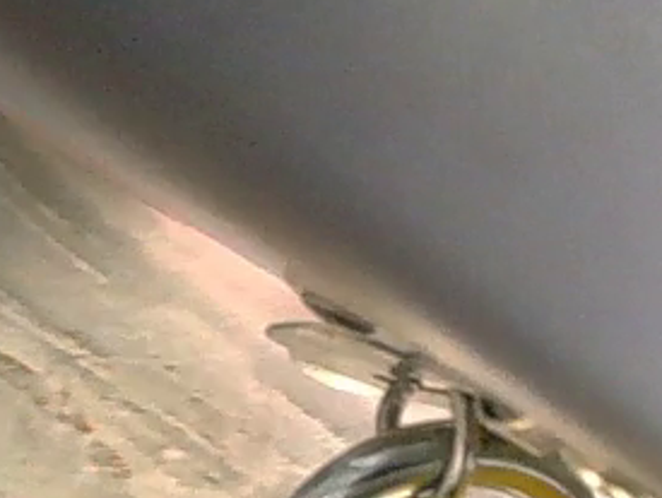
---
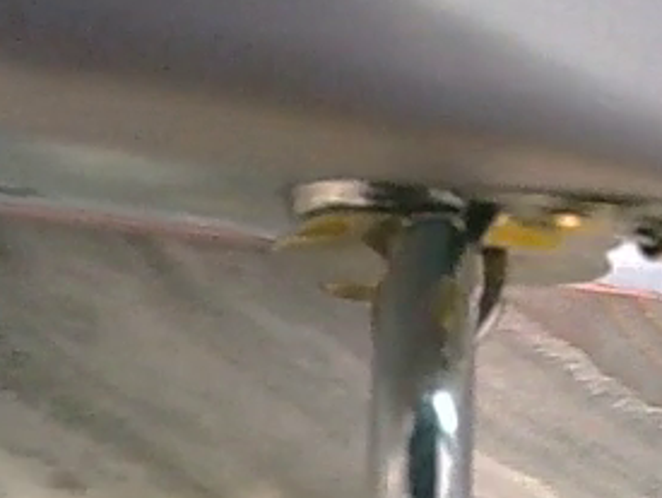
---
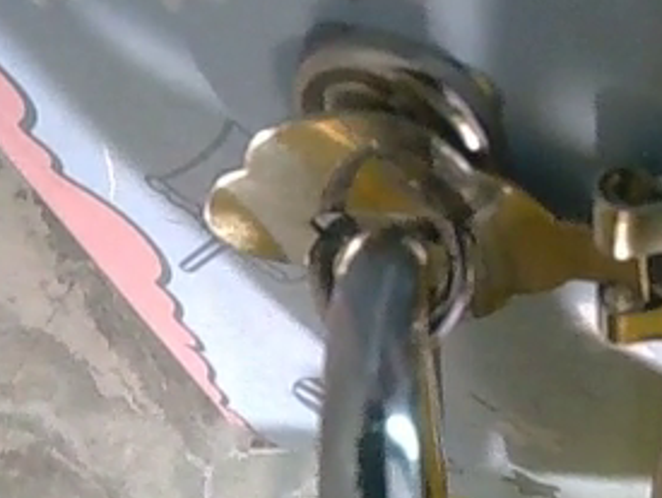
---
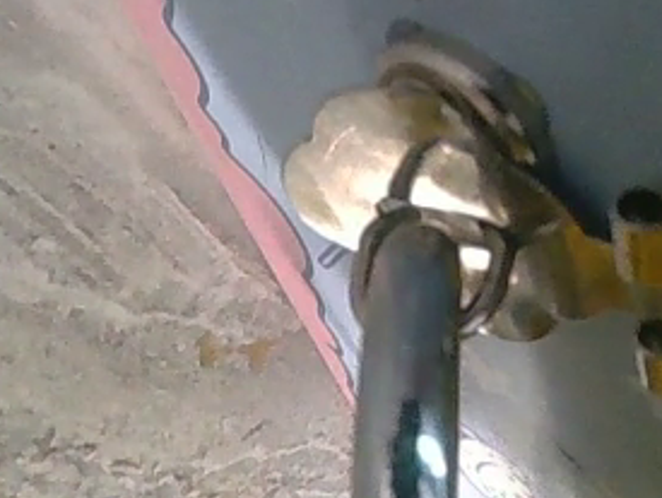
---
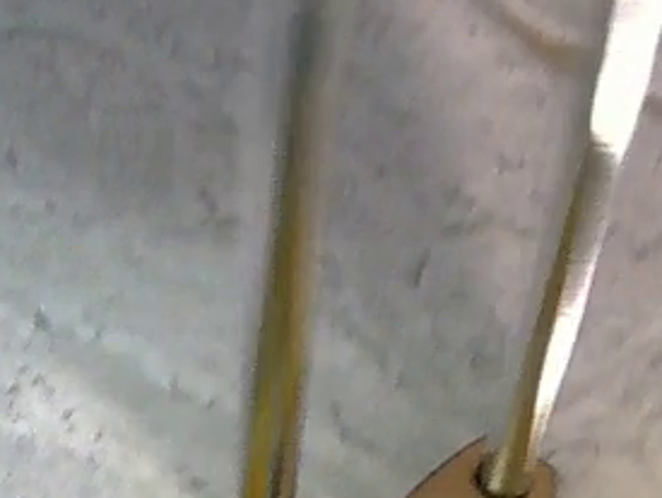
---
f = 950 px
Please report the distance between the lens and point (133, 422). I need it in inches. About 4.2 inches.
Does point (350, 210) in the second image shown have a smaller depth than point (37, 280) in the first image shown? Yes.
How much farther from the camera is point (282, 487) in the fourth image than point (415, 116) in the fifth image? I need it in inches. 1.5 inches.
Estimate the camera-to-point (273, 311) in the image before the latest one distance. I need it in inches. About 4.4 inches.
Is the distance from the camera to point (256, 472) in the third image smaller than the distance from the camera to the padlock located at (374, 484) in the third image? No.
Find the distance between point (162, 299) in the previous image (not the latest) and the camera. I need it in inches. About 4.0 inches.
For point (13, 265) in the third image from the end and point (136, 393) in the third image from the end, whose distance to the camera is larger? Point (136, 393) in the third image from the end.
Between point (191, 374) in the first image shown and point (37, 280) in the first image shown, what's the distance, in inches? About 0.8 inches.
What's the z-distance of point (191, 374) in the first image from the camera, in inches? About 3.9 inches.
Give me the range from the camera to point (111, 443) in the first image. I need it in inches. About 3.8 inches.
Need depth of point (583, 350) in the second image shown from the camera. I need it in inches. About 4.4 inches.
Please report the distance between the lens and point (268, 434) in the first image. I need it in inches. About 4.2 inches.
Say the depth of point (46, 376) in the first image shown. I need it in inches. About 3.6 inches.
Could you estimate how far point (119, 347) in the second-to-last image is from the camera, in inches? About 3.9 inches.
